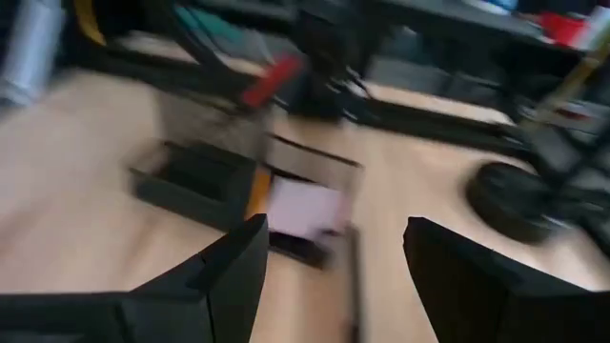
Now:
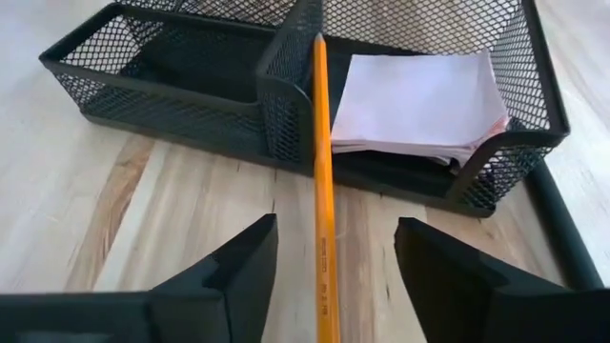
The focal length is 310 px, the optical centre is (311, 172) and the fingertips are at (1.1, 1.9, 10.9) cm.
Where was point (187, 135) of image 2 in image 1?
[185, 211]
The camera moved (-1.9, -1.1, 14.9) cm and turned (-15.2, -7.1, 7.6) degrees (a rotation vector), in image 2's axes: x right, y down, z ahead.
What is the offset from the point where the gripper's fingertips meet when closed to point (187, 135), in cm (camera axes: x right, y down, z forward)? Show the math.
In image 1: (185, 211)
Lens distortion: small
Without the rotation = (185, 211) rotated by (15.2, 7.1, -7.6) degrees = (229, 142)
Parallax in x = 229 - 187 = 42 px
Pixels from centre = 229 - 311 = -82 px
Depth = (focal length * move right - pixels from centre * move ahead) / parallax = (310 * (-1.9) - (-82) * 14.9) / 42 = (-589 - (-1221.8)) / 42 = 632.8 / 42 = 15.1 cm
Right of the camera = (x - centre x) * depth / focal length = (187 - 311) * 15.1 / 310 = -6.0 cm
Down from the camera = (y - centre y) * depth / focal length = (135 - 172) * 15.1 / 310 = -1.8 cm
Offset = (right, down, depth) - fingertips = (-6.0, -1.8, 15.1) - (1.1, 1.9, 10.9) = (-7.1, -3.7, 4.2) cm
If I closed now, would that point be between the fingertips? no
